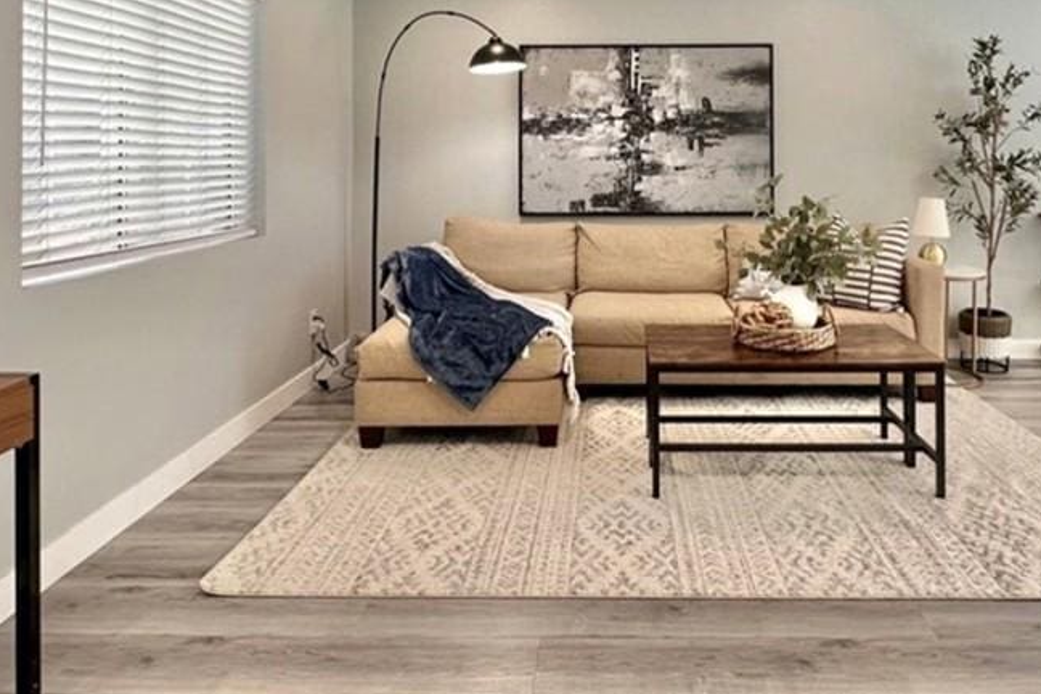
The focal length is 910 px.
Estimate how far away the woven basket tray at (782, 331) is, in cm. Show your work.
Opposite edges: (732, 323), (837, 334)
True size ≈ 39.8 cm
Size in pixels = √((837 - 732)² + (334 - 323)²) = 106 px
Distance = focal length · true size / size in pixels = 910 · 39.8 / 106 = 341.7 cm
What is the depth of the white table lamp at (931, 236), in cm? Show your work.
Opposite edges: (938, 197), (925, 261)
True size ≈ 37.2 cm
Size in pixels = √((938 - 925)² + (261 - 197)²) = 65 px
Distance = focal length · true size / size in pixels = 910 · 37.2 / 65 = 520.8 cm
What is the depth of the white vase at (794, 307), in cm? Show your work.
Opposite edges: (780, 287), (816, 324)
True size ≈ 20.6 cm
Size in pixels = √((816 - 780)² + (324 - 287)²) = 52 px
Distance = focal length · true size / size in pixels = 910 · 20.6 / 52 = 360.5 cm
